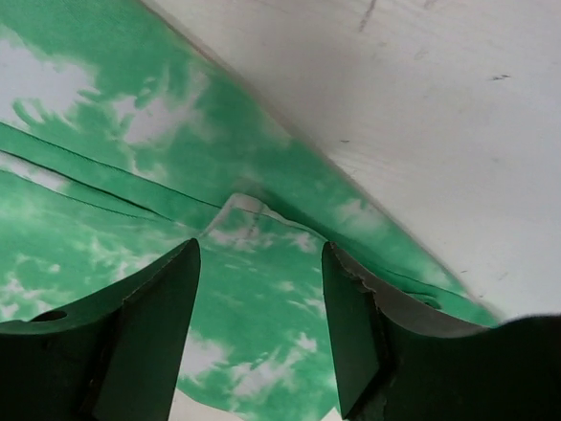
### Find the distance between the surface at <462, 71> and the camera.
0.157 m

### What's the camera depth reading for the surface at <425, 163>?
0.182 m

### How much further away from here is the surface at <47, 46> than the surface at <334, 336>?
0.031 m

### Depth-wise, the surface at <220, 147> or the surface at <505, 310>: which comes first?
the surface at <220, 147>

### Along the viewing direction, how far away is the surface at <289, 371>?
0.256 m

